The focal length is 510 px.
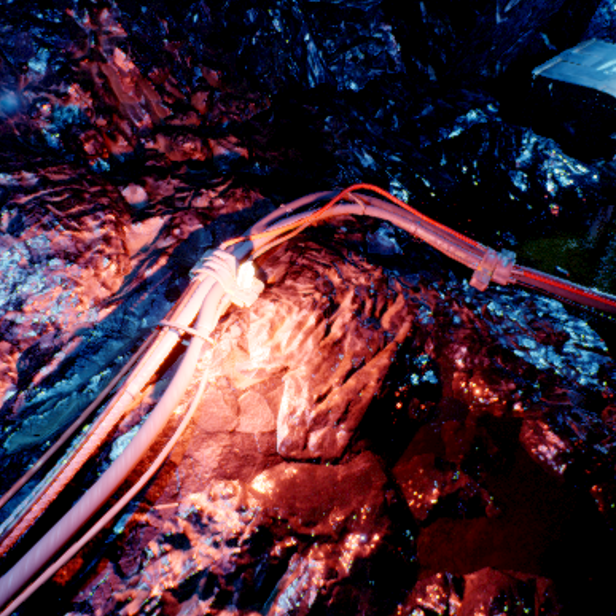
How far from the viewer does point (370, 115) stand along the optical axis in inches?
180

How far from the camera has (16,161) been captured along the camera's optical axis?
261cm

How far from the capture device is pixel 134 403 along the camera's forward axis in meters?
2.27

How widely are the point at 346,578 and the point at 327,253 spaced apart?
67.0 inches

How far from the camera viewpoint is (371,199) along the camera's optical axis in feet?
11.8

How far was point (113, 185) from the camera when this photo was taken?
9.94ft

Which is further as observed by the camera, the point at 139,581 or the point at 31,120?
the point at 31,120

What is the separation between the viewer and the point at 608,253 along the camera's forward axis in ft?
13.4

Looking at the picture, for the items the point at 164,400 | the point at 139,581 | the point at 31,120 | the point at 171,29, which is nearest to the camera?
the point at 139,581

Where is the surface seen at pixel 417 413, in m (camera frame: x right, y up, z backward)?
(0.57, -0.54, -2.79)

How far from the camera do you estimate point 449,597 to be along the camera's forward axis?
2.07 metres

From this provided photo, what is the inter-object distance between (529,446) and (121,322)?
2146 millimetres

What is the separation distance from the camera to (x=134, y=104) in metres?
3.39

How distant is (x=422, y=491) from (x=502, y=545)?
0.37 m

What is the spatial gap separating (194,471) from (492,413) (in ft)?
5.24

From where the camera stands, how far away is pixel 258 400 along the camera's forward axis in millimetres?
2535

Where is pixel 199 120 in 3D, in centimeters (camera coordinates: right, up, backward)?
(-79, 137, -353)

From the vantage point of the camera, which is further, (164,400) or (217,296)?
(217,296)

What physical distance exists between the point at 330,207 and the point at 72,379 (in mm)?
1908

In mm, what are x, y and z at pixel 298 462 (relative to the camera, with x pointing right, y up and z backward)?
(-53, -707, -2461)

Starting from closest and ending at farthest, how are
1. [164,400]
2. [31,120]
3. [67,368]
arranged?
[164,400]
[67,368]
[31,120]

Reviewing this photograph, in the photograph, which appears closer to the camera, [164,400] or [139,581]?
[139,581]

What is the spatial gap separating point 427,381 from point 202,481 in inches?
53.9
